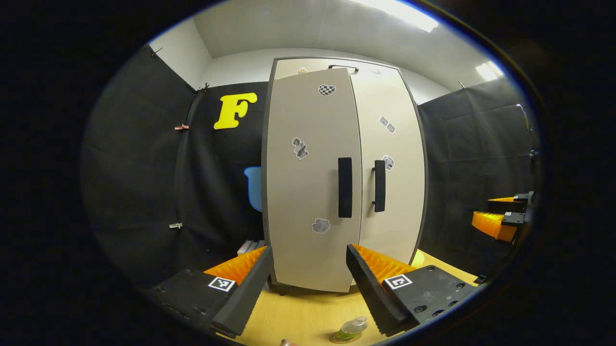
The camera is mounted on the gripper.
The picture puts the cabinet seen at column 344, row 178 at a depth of 32.1 cm.
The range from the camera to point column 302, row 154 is 36.5 cm.
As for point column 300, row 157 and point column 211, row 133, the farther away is point column 211, row 133.
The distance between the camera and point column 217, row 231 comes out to 85.3 cm.
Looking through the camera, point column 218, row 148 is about 90.5 cm away.
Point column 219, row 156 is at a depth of 90.4 cm.
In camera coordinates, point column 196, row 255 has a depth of 75.4 cm.
